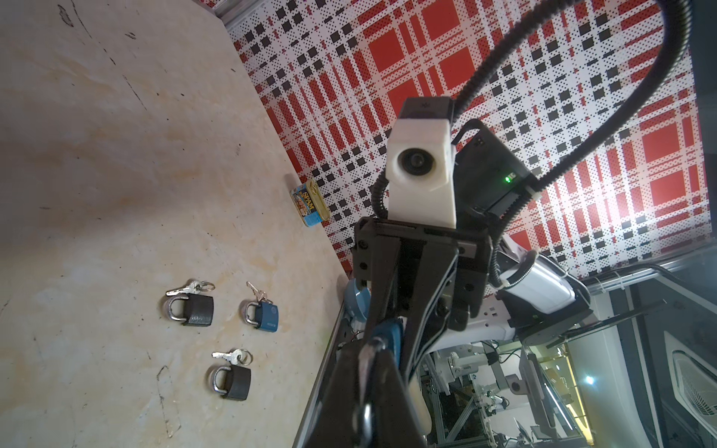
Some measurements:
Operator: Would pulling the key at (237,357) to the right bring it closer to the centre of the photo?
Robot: yes
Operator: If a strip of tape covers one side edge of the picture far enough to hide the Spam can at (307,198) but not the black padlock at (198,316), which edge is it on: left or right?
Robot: right
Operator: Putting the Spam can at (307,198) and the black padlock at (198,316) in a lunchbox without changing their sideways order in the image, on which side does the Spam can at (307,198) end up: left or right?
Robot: right
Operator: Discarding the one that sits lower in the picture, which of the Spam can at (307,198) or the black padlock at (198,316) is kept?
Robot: the Spam can
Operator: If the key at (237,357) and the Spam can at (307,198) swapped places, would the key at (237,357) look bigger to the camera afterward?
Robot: no
